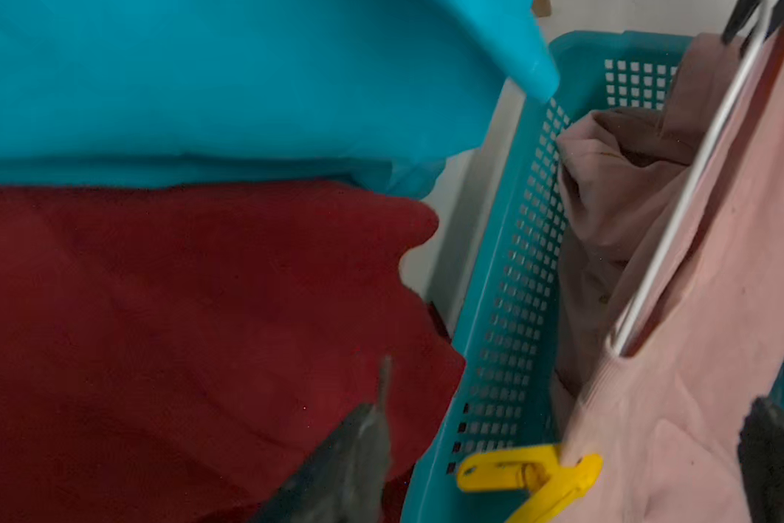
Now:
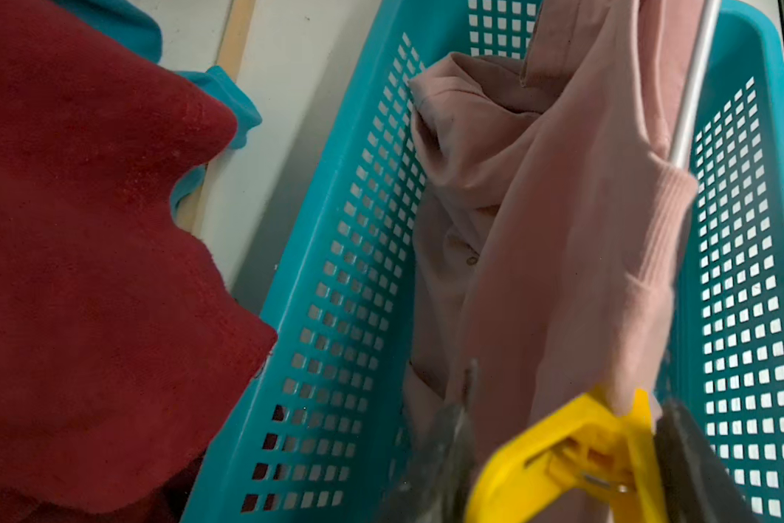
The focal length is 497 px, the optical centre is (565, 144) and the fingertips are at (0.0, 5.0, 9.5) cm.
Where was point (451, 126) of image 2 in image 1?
[591, 187]
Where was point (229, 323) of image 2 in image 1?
[439, 360]
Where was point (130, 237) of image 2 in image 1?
[384, 311]
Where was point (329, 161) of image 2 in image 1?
[496, 219]
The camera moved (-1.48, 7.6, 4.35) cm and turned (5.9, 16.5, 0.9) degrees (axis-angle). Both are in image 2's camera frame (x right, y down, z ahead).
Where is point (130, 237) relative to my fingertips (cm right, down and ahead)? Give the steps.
Same point in image 1: (384, 311)
Lens distortion: small
Corrected for the turn = (384, 311) rotated by (-5.9, -16.5, -0.9) degrees = (187, 411)
Shift in y = 411 - 237 = 174 px
Pixels from centre = 411 - 144 = 267 px
Depth = (focal length × move down - pixels from centre × move ahead) / shift = (497 × 7.6 - 267 × 4.35) / 174 = (3777.2 - 1161.45) / 174 = 2615.75 / 174 = 15.0 cm
Right of the camera = (x - centre x) × depth / focal length = (130 - 565) × 15.0 / 497 = -13.1 cm
Down from the camera = (y - centre y) × depth / focal length = (237 - 144) × 15.0 / 497 = 2.8 cm
From the fingertips = (right, down, depth) - fingertips = (-13.1, 2.8, 15.0) - (0.0, 5.0, 9.5) = (-13.1, -2.2, 5.5) cm
Between the fingers? no
